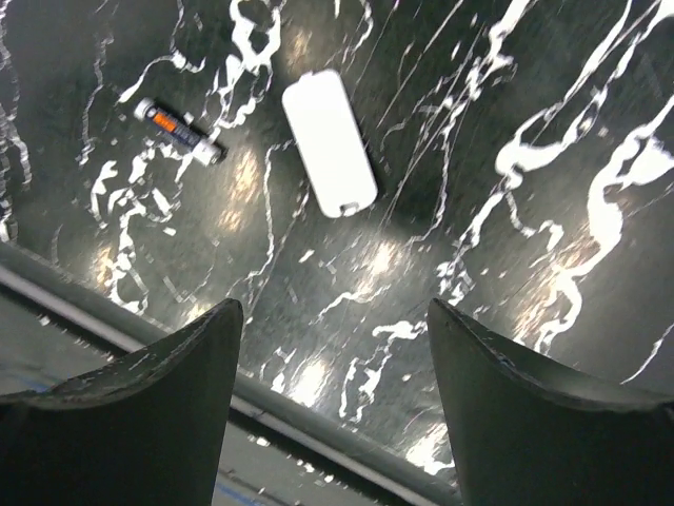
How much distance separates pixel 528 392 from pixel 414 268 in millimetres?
132

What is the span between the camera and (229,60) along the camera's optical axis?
184mm

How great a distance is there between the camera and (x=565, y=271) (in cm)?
18.7

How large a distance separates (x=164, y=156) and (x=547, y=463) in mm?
206

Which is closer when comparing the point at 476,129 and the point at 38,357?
the point at 476,129

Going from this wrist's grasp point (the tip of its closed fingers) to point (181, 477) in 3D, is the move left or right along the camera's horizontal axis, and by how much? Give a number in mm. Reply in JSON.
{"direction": "left", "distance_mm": 34}

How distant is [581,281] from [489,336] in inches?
4.33

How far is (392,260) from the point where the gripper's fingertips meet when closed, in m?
0.06

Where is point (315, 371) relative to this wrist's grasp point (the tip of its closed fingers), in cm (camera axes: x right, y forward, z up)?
(-1.3, 8.9, -4.7)

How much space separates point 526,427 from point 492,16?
0.496 ft

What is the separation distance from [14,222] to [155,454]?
0.24 m

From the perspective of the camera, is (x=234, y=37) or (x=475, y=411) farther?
(x=234, y=37)

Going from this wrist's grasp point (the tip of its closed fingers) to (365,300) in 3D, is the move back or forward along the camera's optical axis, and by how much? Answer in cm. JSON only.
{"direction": "forward", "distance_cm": 6.5}

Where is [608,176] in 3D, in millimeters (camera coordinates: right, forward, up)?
(110, 169, 33)

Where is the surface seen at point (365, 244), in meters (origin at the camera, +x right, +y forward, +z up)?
(0.012, 0.203, 0.007)

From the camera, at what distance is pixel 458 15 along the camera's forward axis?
0.16 meters

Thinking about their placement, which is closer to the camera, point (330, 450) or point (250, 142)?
point (250, 142)

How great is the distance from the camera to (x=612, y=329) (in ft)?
0.63

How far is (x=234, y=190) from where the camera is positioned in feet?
0.68

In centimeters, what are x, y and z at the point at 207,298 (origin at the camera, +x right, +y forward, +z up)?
(-7.6, 23.6, -2.4)

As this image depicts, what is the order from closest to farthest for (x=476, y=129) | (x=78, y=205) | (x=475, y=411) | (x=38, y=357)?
(x=475, y=411)
(x=476, y=129)
(x=78, y=205)
(x=38, y=357)

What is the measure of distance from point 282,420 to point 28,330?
0.18 meters

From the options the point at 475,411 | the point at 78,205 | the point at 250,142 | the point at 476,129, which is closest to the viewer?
the point at 475,411

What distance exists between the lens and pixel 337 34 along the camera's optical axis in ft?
0.56

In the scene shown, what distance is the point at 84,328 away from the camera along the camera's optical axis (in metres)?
0.27

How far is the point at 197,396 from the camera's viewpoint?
100 mm

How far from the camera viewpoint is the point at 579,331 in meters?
0.20
